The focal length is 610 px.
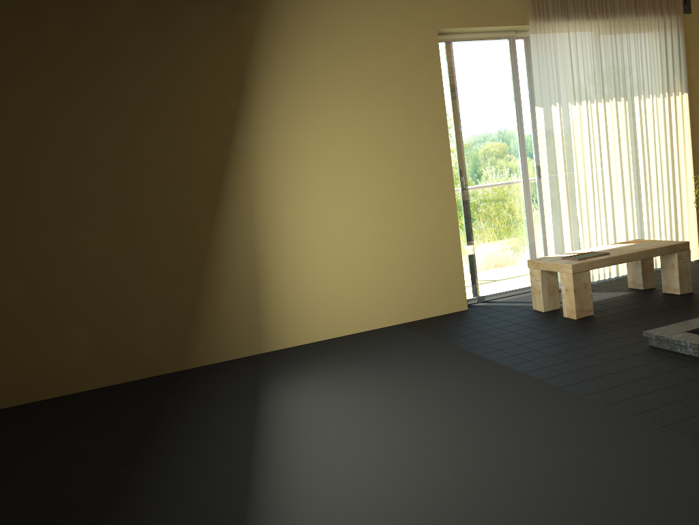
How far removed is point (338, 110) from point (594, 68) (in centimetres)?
243

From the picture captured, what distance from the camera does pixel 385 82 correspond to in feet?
15.6

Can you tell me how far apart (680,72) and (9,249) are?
5.87m

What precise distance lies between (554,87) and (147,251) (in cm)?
364

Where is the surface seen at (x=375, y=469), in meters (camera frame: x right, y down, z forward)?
(0.10, 0.87, 2.45)

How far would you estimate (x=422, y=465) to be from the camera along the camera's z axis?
243cm

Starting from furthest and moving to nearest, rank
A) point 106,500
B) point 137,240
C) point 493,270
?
point 493,270 → point 137,240 → point 106,500

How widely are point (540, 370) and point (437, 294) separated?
5.63 ft

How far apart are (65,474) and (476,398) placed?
199cm

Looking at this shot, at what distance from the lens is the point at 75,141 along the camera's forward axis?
13.2 feet

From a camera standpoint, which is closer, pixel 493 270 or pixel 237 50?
pixel 237 50

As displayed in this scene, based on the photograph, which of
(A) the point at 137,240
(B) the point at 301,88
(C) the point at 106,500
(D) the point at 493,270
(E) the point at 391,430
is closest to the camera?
(C) the point at 106,500

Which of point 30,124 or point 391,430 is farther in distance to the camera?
point 30,124

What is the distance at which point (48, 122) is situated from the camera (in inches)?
156

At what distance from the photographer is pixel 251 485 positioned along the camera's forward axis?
2.44 metres

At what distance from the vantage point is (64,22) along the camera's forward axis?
397 cm

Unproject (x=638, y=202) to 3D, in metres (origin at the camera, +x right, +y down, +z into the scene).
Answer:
(2.69, -0.47, 5.63)

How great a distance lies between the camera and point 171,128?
13.9ft

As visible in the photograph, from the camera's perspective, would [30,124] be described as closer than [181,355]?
Yes

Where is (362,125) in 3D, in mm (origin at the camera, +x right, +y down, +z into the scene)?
(98, -993, 4707)

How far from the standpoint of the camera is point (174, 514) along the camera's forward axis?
90.2 inches

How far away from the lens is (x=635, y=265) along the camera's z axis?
501cm

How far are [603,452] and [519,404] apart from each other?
60cm
